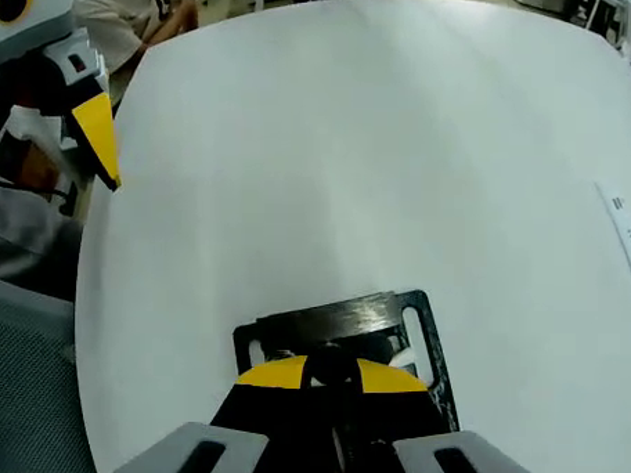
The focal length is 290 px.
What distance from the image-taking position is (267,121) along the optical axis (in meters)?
0.274

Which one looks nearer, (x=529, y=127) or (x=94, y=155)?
(x=94, y=155)

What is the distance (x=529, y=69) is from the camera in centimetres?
28.8

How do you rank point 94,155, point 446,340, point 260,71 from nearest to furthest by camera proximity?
point 94,155 → point 446,340 → point 260,71

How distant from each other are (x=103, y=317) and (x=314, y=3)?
0.542 metres

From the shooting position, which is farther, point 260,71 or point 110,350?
point 260,71

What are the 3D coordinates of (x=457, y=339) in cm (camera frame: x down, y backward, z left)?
(7.4, -18.1, -9.9)

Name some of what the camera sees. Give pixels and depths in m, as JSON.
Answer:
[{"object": "stopper", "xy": [331, 364], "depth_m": 0.116}]

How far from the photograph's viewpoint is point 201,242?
229 millimetres

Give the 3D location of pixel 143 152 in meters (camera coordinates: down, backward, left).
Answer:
(-0.091, -0.279, 0.195)

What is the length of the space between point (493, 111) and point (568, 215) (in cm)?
13.9

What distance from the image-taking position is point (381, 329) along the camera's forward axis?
0.491 ft

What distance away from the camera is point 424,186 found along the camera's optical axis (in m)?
0.230

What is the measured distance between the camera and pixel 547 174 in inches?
8.75

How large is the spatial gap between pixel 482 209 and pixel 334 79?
0.682ft

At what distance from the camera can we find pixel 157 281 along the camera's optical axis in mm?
219

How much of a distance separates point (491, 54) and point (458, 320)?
1.211ft

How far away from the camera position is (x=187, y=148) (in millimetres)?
272
